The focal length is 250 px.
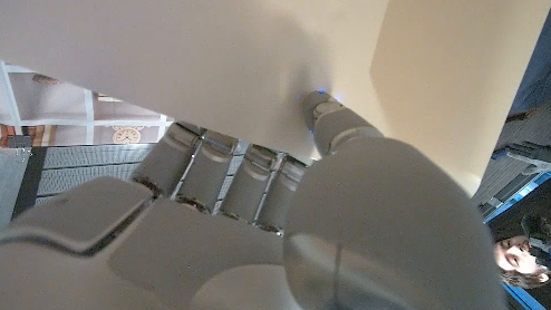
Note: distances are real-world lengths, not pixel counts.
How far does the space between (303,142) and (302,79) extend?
0.102 feet

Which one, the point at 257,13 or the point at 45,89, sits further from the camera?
the point at 45,89

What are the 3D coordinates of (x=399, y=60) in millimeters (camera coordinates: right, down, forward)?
(73, -52, 157)

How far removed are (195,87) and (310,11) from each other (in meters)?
0.070

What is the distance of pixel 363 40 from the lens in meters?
0.146

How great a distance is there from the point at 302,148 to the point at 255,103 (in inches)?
1.38

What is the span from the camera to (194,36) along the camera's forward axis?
0.114 metres

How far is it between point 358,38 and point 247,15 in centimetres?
6.4

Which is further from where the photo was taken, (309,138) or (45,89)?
(45,89)

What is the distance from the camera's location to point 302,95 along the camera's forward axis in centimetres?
13.7

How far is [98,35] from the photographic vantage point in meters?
0.101

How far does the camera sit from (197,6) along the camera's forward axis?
4.45 inches

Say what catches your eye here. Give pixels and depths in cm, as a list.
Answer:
- folder (255, 27): 12.4 cm

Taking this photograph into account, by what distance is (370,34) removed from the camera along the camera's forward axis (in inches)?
5.81

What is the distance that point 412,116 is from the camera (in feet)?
0.544

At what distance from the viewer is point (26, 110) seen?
59.5cm

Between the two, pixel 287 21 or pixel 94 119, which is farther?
pixel 94 119

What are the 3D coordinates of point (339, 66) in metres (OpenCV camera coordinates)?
(0.035, -0.045, 0.143)
